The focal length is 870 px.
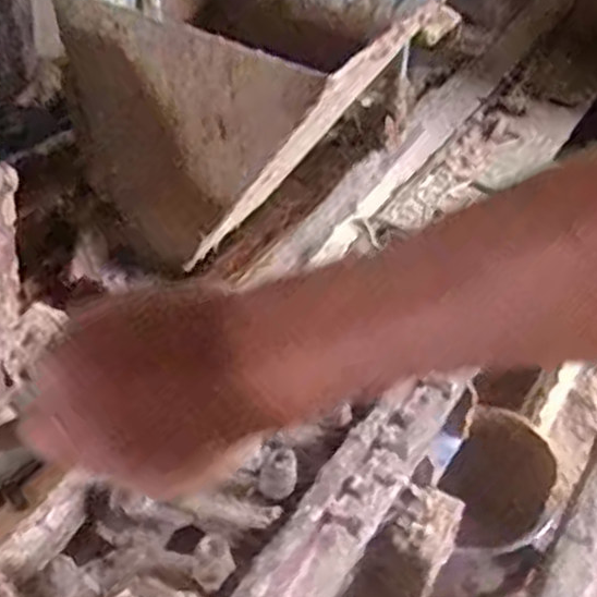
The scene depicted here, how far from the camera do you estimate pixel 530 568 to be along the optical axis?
2.593 ft

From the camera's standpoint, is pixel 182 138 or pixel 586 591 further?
pixel 586 591

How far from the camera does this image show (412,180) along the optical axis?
0.859 meters

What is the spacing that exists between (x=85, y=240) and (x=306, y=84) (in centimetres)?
30.8

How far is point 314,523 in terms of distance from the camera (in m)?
0.525

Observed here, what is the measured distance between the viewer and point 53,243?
29.67 inches

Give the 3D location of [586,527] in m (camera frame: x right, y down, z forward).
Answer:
(0.254, 0.202, 0.746)

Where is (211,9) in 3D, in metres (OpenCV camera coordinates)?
(-0.072, -0.243, 0.738)

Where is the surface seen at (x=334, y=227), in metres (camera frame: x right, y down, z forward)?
(0.033, -0.064, 0.779)

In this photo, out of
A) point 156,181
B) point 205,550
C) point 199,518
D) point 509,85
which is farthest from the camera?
point 509,85

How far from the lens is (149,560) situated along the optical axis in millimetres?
505

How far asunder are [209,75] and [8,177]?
141 millimetres

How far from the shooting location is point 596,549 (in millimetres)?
728

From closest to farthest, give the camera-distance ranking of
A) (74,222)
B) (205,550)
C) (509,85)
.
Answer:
1. (205,550)
2. (74,222)
3. (509,85)

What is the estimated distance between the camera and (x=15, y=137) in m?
0.829

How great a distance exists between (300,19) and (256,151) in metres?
0.185

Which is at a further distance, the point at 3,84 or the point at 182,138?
the point at 3,84

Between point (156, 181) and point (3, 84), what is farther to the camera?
point (3, 84)

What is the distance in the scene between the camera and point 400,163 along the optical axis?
858 millimetres

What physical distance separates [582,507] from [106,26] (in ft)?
1.825

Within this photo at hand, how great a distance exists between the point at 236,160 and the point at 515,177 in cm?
40.2

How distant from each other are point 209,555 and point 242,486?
79 mm

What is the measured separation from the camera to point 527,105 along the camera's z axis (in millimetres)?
974
